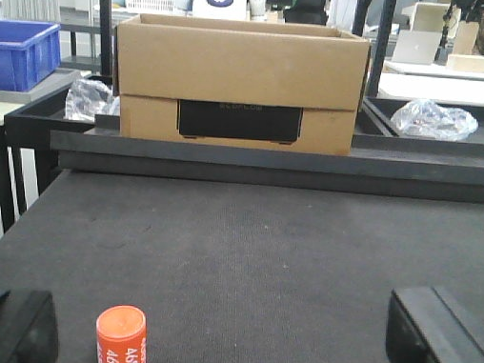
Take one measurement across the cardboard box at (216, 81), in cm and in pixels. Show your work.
Physical size: about 45.6 cm
Opposite edges: (118, 74), (362, 92)
Size in pixels = sqrt((362 - 118)^2 + (92 - 74)^2) = 245 px
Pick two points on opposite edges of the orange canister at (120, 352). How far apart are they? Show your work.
Physical size: about 4.3 cm
Opposite edges: (97, 353), (145, 352)
Size in pixels = sqrt((145 - 97)^2 + (353 - 352)^2) = 48 px
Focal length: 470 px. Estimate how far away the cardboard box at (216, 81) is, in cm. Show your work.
Depth = focal length * physical size / size in pixels = 470 * 45.6 / 245 = 87.5 cm
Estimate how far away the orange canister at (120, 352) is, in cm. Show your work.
Depth = focal length * physical size / size in pixels = 470 * 4.3 / 48 = 42.1 cm
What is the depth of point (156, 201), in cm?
85.4
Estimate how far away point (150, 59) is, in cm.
85.8
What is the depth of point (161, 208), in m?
0.83
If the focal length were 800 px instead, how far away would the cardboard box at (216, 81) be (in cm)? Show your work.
Depth = focal length * physical size / size in pixels = 800 * 45.6 / 245 = 148.9 cm
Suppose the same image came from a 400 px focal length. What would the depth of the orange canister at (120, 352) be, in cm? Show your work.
Depth = focal length * physical size / size in pixels = 400 * 4.3 / 48 = 35.8 cm
